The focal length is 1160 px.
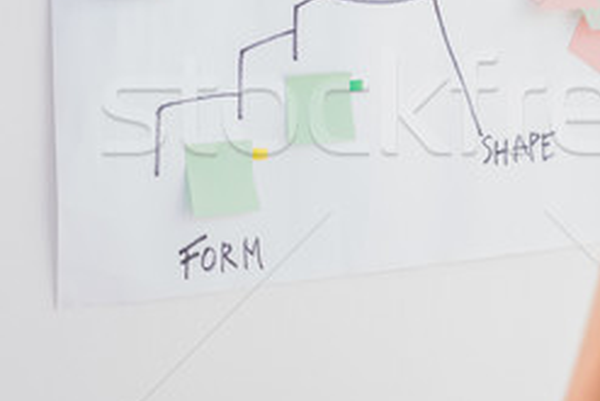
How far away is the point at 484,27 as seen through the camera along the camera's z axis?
144cm

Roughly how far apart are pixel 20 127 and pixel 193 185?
0.63ft

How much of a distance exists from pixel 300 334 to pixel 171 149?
0.28m

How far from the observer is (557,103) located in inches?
59.2

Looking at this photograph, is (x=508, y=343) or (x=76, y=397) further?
(x=508, y=343)

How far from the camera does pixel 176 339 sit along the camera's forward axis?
1.34 m

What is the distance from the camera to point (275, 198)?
135 centimetres

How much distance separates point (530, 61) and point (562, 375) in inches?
17.2

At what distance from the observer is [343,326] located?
56.2 inches

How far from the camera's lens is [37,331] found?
128 cm

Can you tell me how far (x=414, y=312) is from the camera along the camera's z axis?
1470 mm

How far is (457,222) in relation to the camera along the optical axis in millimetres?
1471

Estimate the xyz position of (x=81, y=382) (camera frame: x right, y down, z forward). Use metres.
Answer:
(-0.23, 0.19, 1.30)

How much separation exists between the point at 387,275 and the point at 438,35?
0.30 metres

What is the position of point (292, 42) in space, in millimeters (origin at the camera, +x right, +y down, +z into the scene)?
(-8, -181, 1335)

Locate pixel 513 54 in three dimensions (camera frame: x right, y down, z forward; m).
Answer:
(0.27, -0.19, 1.46)

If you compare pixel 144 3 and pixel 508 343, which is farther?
pixel 508 343

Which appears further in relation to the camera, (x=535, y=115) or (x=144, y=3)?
(x=535, y=115)

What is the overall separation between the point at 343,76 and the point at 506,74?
9.2 inches

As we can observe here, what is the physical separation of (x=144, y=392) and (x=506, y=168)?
523 millimetres

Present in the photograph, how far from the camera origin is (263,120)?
4.37 ft
